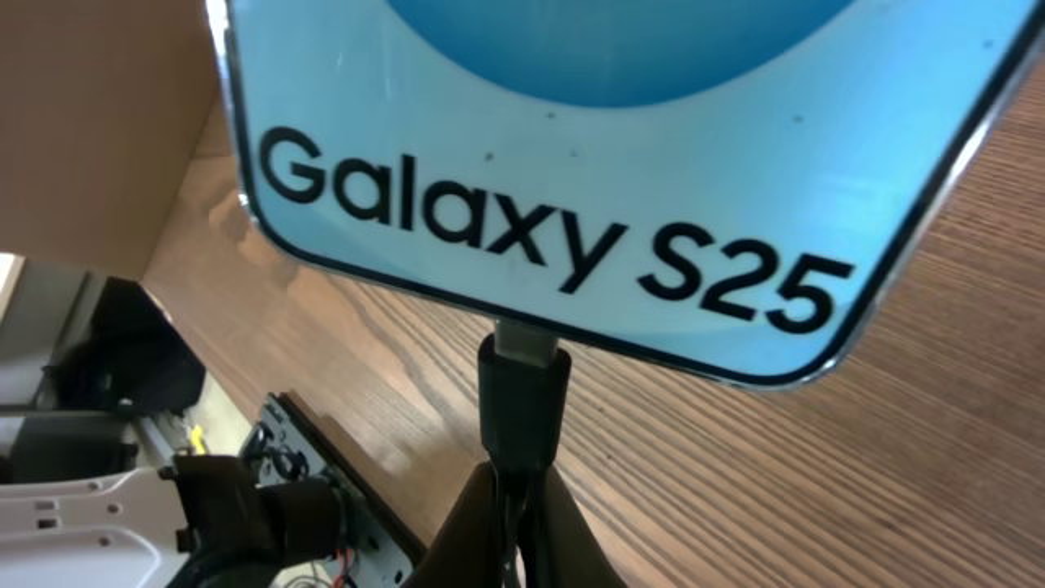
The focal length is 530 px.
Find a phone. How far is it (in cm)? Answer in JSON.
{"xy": [644, 173], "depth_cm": 5.1}
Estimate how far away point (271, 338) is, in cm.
56.5
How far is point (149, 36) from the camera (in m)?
0.648
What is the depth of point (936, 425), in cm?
25.8
